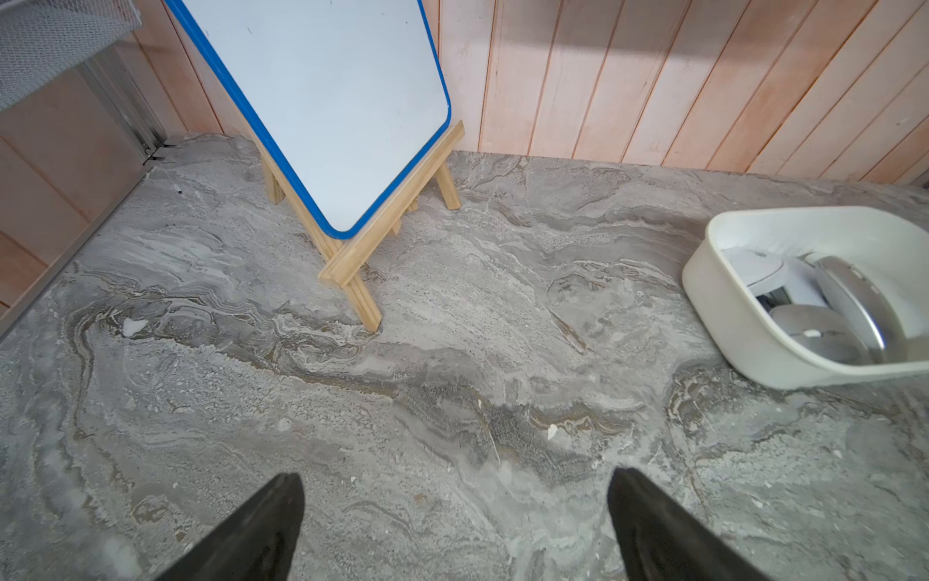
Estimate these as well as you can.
Distance from the jaw tips to the wooden easel seen at x=346, y=255 along the approach axis?
Answer: 6 inches
Work out how far left or right the wooden easel seen at x=346, y=255 is from the claw.
Answer: left 3 inches
